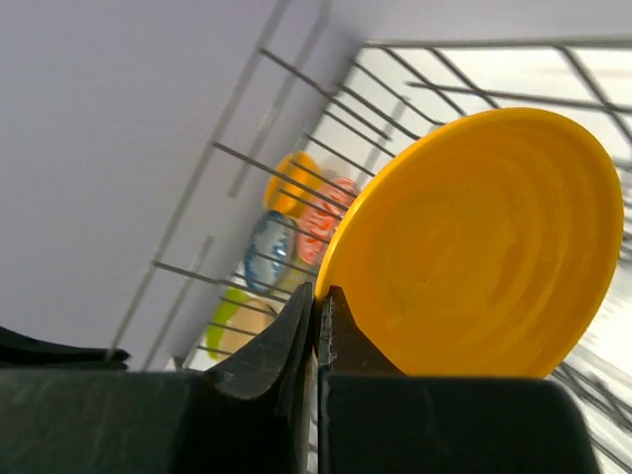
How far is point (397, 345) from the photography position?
17.8cm

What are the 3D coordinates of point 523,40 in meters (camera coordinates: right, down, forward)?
(0.213, -0.202, 0.438)

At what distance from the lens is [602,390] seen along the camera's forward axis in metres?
0.280

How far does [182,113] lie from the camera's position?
737 millimetres

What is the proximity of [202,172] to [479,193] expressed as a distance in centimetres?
67.9

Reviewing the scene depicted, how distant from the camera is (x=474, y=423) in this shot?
30mm

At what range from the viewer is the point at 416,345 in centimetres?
18.1

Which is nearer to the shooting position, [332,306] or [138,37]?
[332,306]

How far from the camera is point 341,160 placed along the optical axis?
2.206 ft

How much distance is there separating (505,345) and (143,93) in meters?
0.688

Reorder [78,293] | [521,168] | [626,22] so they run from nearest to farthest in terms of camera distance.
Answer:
1. [521,168]
2. [626,22]
3. [78,293]

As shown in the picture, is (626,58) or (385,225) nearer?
(385,225)

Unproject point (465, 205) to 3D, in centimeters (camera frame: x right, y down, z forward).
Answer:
(5.9, -1.2, 17.1)

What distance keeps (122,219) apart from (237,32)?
0.368 metres

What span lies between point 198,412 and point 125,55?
0.757 m

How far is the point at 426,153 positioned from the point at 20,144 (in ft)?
2.365

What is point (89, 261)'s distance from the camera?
0.769m

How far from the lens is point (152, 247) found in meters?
0.801

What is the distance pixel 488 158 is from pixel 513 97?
0.314 meters

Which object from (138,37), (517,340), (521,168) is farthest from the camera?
(138,37)

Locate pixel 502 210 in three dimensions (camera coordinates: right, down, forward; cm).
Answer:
(7.5, -1.1, 17.2)

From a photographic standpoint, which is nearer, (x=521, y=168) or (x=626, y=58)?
(x=521, y=168)

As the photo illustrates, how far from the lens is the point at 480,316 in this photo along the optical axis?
0.608 ft
